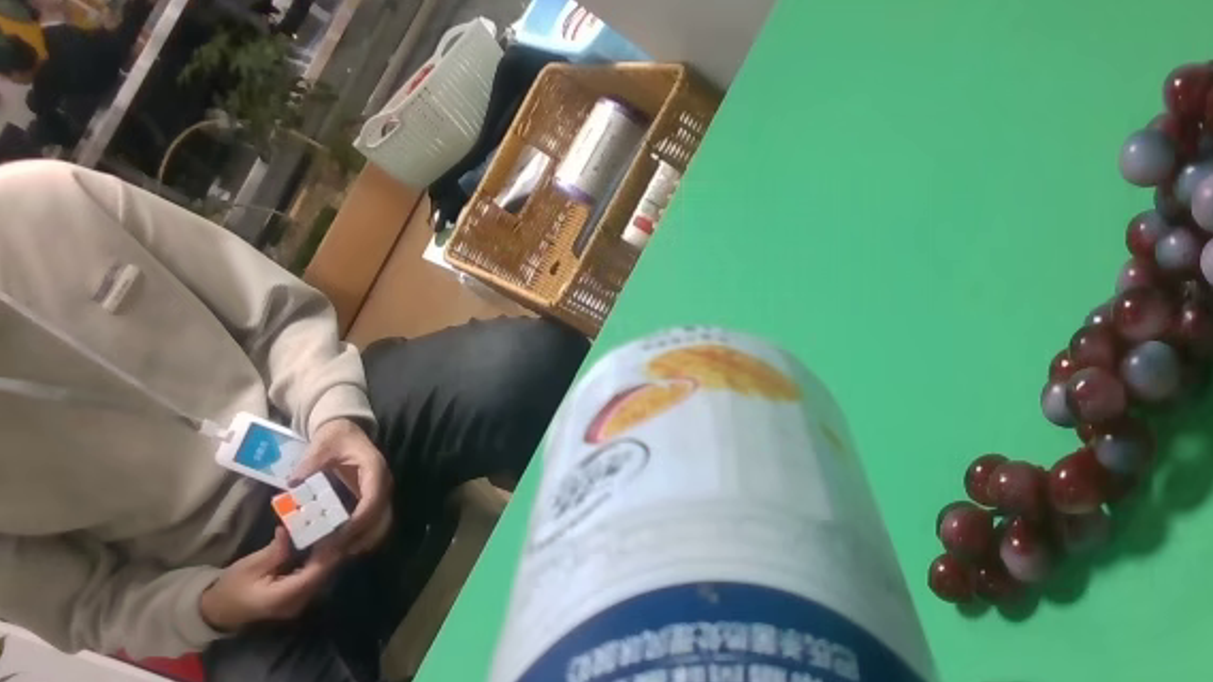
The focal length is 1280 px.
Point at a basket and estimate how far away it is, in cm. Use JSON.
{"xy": [427, 128], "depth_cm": 140.5}
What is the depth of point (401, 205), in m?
3.31
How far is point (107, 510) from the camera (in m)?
1.19
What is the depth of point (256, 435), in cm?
119.7
